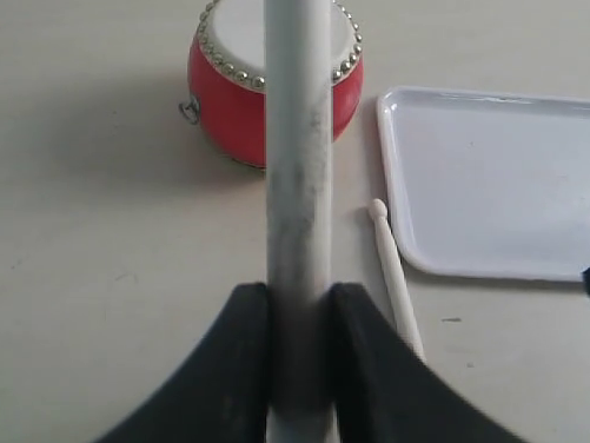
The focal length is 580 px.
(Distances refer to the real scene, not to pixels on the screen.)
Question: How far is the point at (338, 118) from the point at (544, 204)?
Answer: The Euclidean distance from the point at (338, 118) to the point at (544, 204) measures 19.2 cm.

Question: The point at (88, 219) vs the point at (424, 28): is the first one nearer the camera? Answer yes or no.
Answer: yes

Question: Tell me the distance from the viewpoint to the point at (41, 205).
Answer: The z-distance from the camera to the point at (41, 205) is 43.3 cm.

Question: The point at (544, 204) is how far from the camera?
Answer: The range from the camera to the point at (544, 204) is 48.4 cm.

